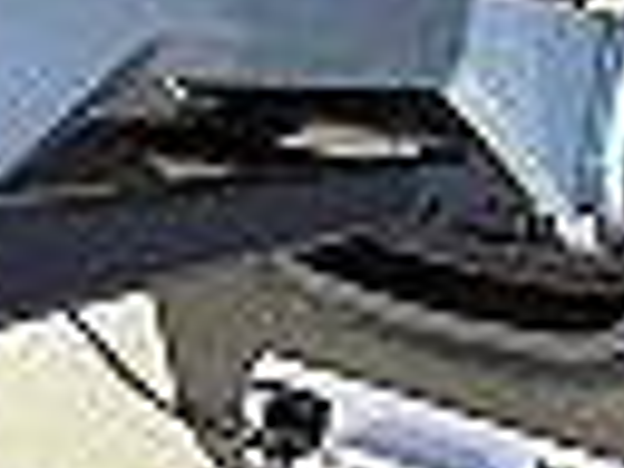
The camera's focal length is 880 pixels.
From the look of it, the spot at pixel column 394, row 258 is 18 inches from the camera.
Comparing how far the spot at pixel column 190, row 24 and the spot at pixel column 443, row 199 are from the camera, the nearer is the spot at pixel column 190, row 24.
The distance between the camera and the spot at pixel column 619, row 394 comes out to 15 inches.
Comparing the spot at pixel column 199, row 336 and the spot at pixel column 433, row 180, the more distant object is the spot at pixel column 199, row 336.
